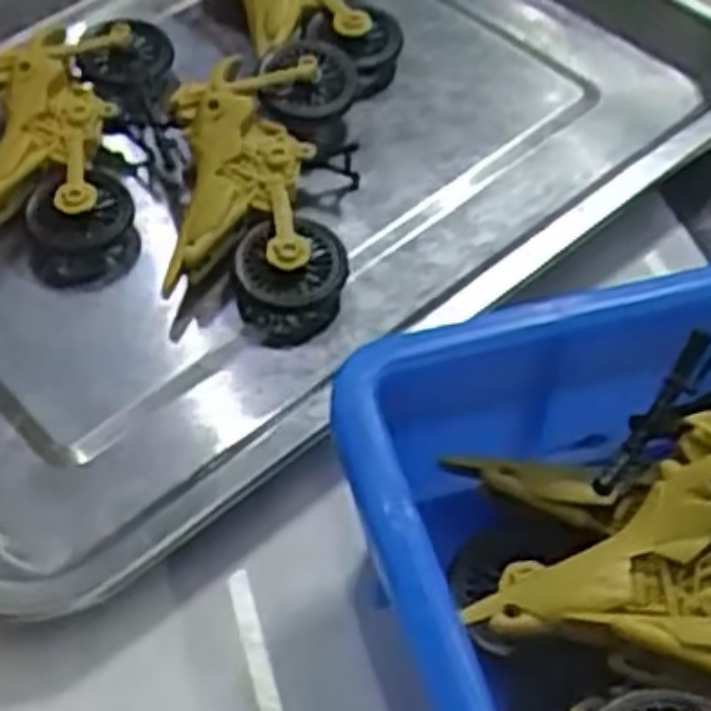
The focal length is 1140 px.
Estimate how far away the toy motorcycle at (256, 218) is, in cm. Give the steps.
Opposite edges: (298, 59), (296, 345)
True span: about 10.1 cm
Span in the image = sqrt((298 - 296)^2 + (345 - 59)^2) = 286 px
Depth = focal length * true span / span in the image = 1140 * 10.1 / 286 = 40.3 cm
